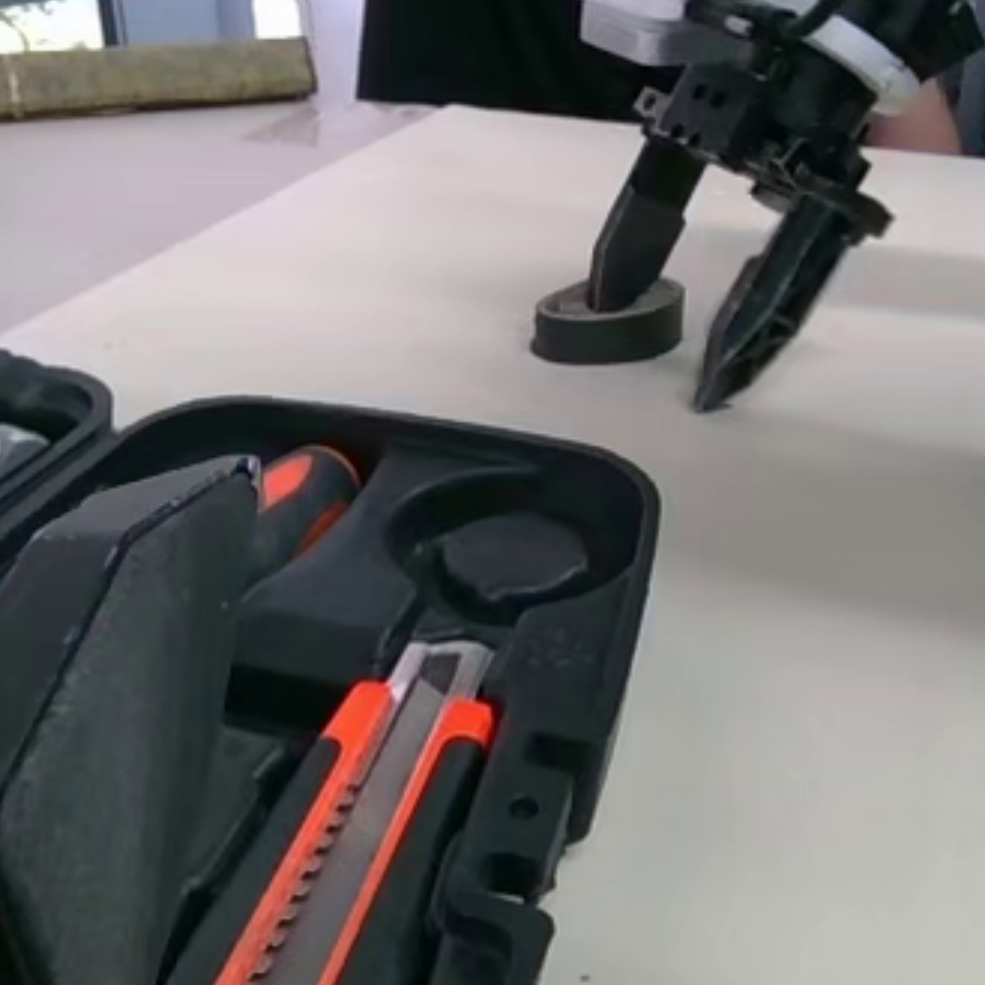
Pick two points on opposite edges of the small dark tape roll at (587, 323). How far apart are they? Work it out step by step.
Actual size ≈ 5.0 cm
Edge pixels: (536, 325), (680, 320)
Apparent size = √((680 - 536)² + (325 - 320)²) = 144 px
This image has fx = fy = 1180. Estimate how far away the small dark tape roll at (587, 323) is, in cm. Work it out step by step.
Depth = focal length × actual size / apparent size = 1180 × 5.0 / 144 = 41.0 cm
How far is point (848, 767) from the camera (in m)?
0.23
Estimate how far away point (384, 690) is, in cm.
22.2
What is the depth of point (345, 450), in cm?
30.0
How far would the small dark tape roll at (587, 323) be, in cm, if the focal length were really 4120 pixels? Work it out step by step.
Depth = focal length × actual size / apparent size = 4120 × 5.0 / 144 = 143.1 cm
